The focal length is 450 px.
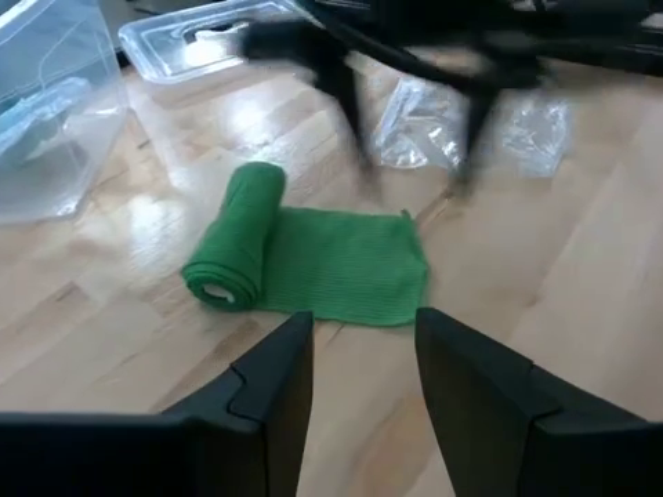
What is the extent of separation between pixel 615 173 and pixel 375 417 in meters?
0.28

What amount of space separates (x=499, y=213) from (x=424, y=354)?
26.3 cm

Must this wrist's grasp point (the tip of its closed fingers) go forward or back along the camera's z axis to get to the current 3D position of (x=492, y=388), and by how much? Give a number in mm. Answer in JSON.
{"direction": "back", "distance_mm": 43}

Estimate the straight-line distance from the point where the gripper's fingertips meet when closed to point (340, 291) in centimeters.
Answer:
18.2

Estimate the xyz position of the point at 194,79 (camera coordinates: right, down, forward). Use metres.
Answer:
(-0.170, -0.208, 0.545)

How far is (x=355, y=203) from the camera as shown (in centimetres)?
35.4

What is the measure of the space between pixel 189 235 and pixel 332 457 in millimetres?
201

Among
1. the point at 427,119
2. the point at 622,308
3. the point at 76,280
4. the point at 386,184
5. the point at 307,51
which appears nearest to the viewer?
the point at 307,51

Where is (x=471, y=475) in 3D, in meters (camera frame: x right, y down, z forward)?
(0.024, 0.038, 0.076)

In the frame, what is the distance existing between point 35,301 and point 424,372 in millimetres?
309

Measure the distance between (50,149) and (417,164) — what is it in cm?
37.2

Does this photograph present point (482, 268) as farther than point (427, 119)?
No

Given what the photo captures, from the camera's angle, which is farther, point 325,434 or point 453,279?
point 453,279

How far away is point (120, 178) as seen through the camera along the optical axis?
40.5 centimetres

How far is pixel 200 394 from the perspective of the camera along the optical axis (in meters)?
0.07

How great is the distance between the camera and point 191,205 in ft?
1.21

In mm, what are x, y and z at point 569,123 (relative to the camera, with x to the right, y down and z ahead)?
(217, -114, 413)

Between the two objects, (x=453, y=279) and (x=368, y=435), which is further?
(x=453, y=279)

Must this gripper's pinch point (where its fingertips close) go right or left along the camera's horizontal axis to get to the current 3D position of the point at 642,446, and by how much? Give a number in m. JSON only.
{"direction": "right", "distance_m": 0.022}

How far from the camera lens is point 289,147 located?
42.1 centimetres

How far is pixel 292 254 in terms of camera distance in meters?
0.32

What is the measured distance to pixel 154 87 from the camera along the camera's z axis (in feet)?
1.77

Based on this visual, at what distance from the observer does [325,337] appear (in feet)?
0.88

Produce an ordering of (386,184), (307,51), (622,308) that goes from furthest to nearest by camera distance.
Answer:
1. (386,184)
2. (622,308)
3. (307,51)

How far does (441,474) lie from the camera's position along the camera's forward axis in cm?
20.9

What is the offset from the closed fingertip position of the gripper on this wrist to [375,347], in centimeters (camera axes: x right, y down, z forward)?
(1.8, 3.7, 15.0)

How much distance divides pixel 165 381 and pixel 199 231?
0.421 ft
